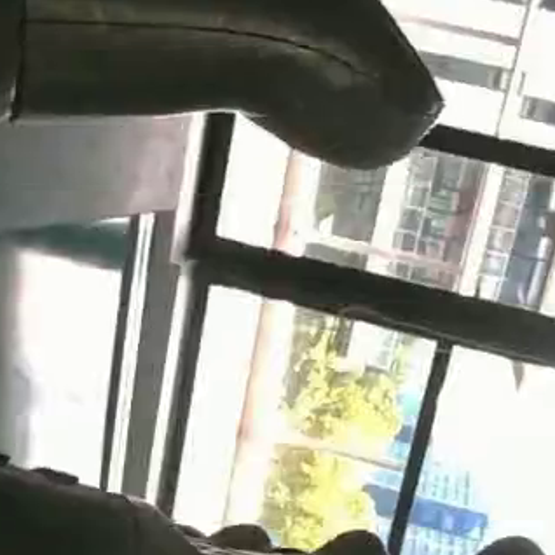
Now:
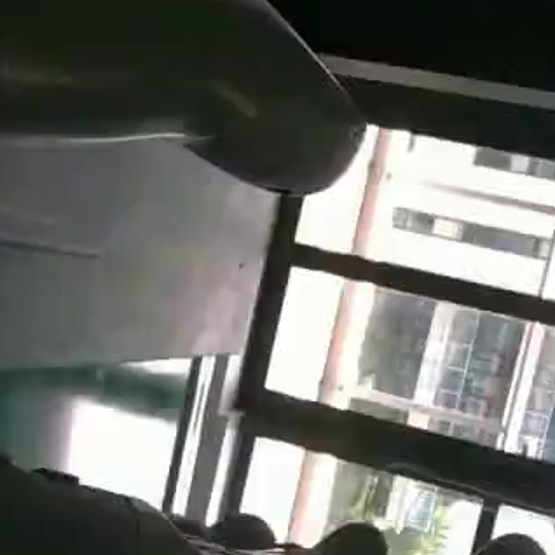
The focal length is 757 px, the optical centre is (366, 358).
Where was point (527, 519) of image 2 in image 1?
[483, 360]
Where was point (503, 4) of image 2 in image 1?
out of view
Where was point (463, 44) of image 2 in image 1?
out of view
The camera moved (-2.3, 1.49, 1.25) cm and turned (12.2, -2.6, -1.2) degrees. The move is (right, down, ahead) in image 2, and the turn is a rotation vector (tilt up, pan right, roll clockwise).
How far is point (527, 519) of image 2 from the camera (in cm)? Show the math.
Match in image 1: (483, 360)
Lens distortion: small
Corrected for the turn = (483, 360) rotated by (-12.2, 2.6, 1.2) degrees = (520, 527)
Parallax in y = 527 − 519 = 8 px, too small to triangulate
Depth by eye ≈ 229.5 cm
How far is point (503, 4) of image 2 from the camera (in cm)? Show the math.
Match in image 1: out of view, so can't triangulate
Depth by eye ≈ 41.3 cm
